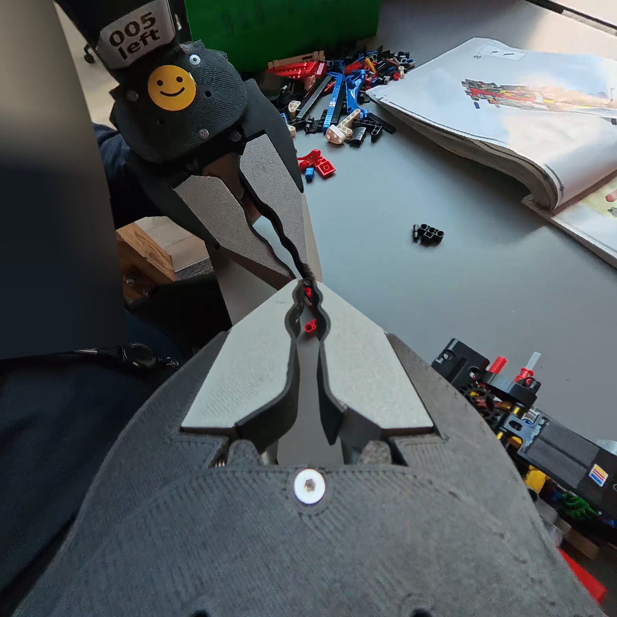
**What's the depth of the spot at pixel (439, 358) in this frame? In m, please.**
0.157 m

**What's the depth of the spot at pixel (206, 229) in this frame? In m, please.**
0.148 m

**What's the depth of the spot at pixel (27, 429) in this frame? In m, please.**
0.163 m

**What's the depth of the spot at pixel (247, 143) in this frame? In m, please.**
0.151 m

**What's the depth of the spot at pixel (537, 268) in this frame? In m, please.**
0.219 m

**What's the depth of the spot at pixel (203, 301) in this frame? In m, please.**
0.373 m

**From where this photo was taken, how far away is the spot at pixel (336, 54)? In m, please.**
0.398 m

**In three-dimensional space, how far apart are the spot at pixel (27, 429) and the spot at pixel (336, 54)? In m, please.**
0.567 m

